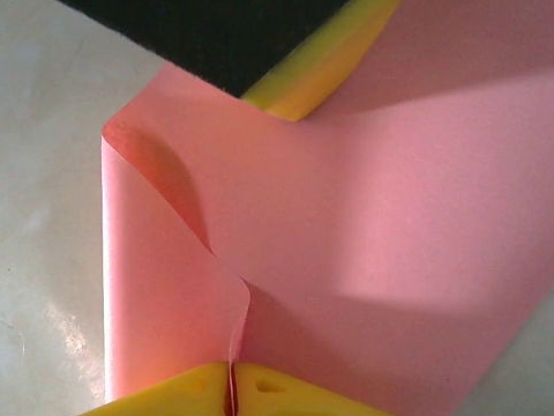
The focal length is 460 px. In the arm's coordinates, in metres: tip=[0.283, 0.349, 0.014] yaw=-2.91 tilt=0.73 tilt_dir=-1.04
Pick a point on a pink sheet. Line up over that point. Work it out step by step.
Pink sheet: pixel (397, 227)
Going straight down, the gripper lands at: (237, 383)
Gap right in the picture ≈ 0.035 m
Gap up in the picture ≈ 0.032 m
Picture right, in the arm's axes = (cos(yaw), sin(yaw)) = (cos(-2.91), sin(-2.91)) = (-0.973, -0.230)
Picture up, in the arm's axes = (-sin(yaw), cos(yaw)) = (0.230, -0.973)
Move = gap right · picture right + gap up · picture up = 0.035 · (-0.973, -0.230) + 0.032 · (0.230, -0.973) = (-0.027, -0.039) m
Goal = tip + move = (0.283, 0.349) + (-0.027, -0.039) = (0.256, 0.310) m
Distance to move = √((-0.027)² + (-0.039)²) = 0.047 m
Lined up already (within 0.02 m)? 0.047 ≥ 0.02, so no
